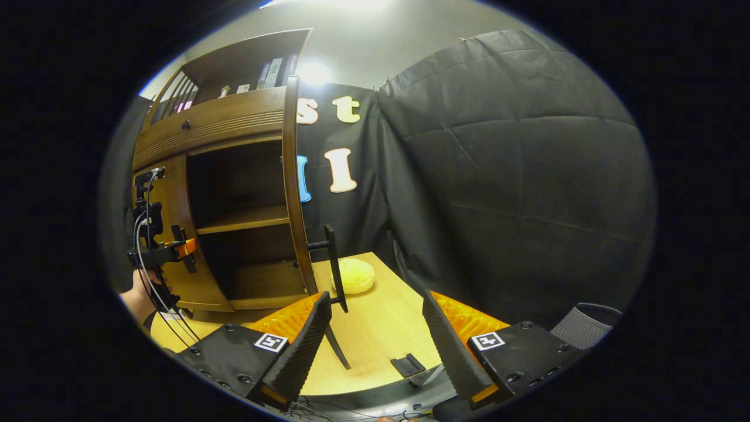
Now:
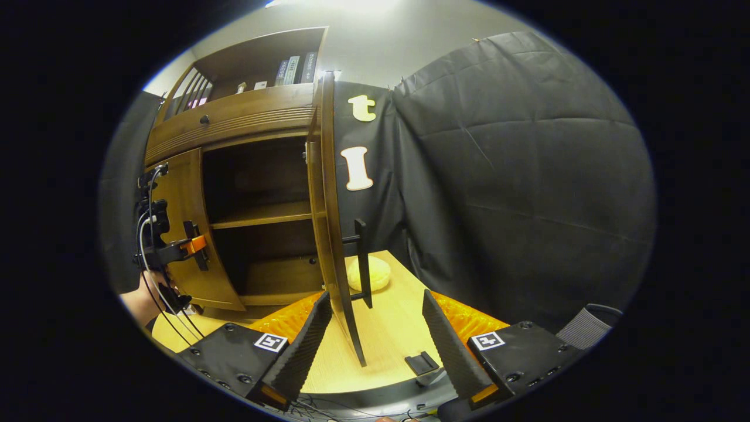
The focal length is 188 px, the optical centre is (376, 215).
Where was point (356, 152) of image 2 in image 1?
[340, 154]
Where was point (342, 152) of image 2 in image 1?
[325, 154]
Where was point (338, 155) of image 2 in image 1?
[321, 157]
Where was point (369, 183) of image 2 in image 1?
[353, 184]
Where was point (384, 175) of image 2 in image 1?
[368, 177]
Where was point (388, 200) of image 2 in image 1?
[373, 202]
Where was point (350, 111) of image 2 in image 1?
[334, 112]
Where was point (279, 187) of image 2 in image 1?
[261, 191]
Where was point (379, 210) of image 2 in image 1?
[363, 211]
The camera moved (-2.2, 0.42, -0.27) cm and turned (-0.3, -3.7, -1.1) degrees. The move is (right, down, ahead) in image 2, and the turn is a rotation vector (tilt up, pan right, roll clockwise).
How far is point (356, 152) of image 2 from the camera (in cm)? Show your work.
Match in image 1: (340, 154)
Lens distortion: too large to triangulate
Depth ≈ 116.4 cm
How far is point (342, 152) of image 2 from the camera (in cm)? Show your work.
Match in image 1: (325, 154)
Lens distortion: too large to triangulate
Depth ≈ 111.7 cm
